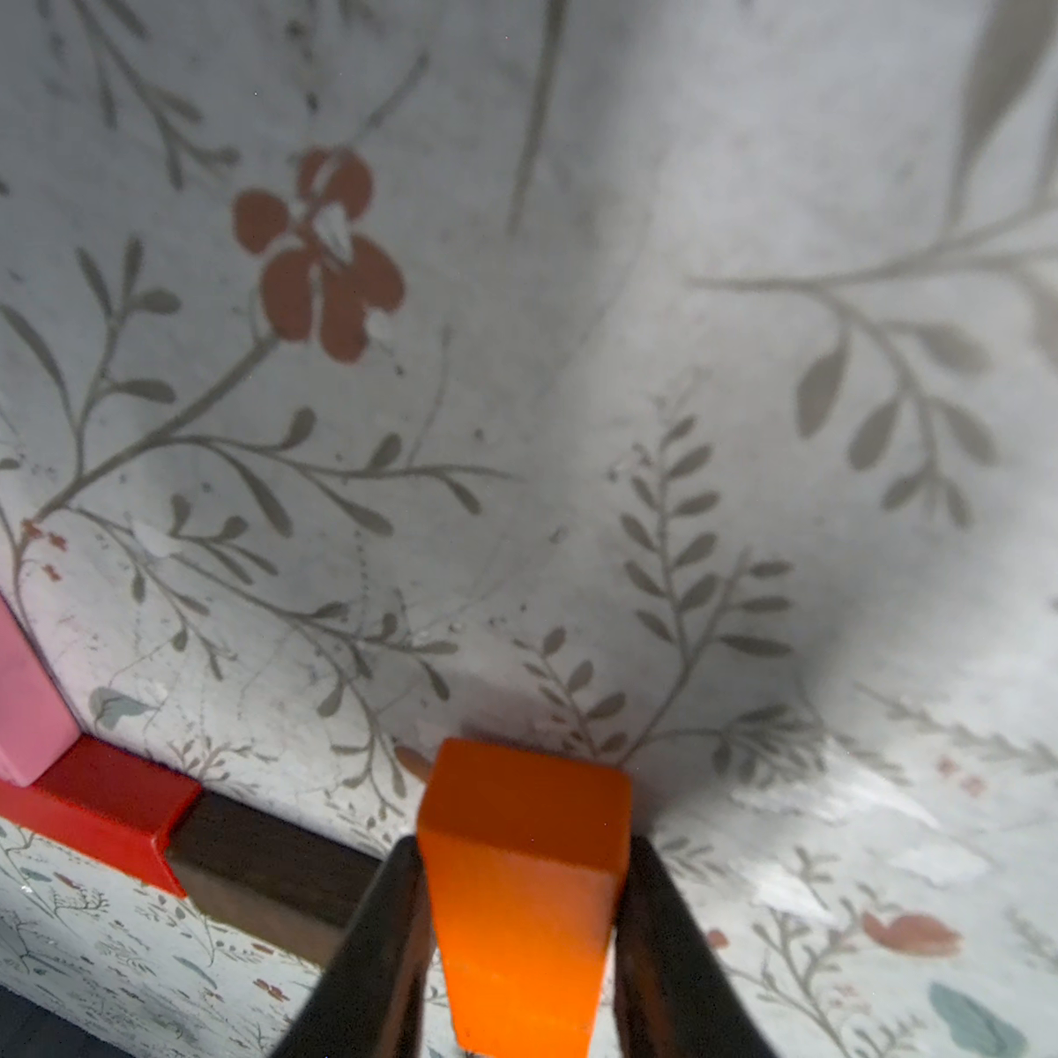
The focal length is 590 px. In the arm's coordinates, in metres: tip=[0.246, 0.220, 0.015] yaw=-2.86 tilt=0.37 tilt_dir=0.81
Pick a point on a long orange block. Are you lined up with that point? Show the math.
Long orange block: at (521, 823)
Where the gripper would land: (541, 857)
Gap right in the image ≈ -0.002 m
Gap up in the image ≈ 0.016 m
Image right, in the arm's axes = (cos(yaw), sin(yaw)) = (cos(-2.86), sin(-2.86)) = (-0.961, -0.278)
Image up, in the arm's axes = (-sin(yaw), cos(yaw)) = (0.278, -0.961)
Move = gap right × image right + gap up × image up = -0.002 × (-0.961, -0.278) + 0.016 × (0.278, -0.961) = (0.006, -0.015) m
Target = tip + move = (0.246, 0.220) + (0.006, -0.015) = (0.252, 0.205) m
Distance to move = √(0.006² + (-0.015)²) = 0.016 m
Lined up (within 0.02 m)? 0.016 < 0.02, so yes
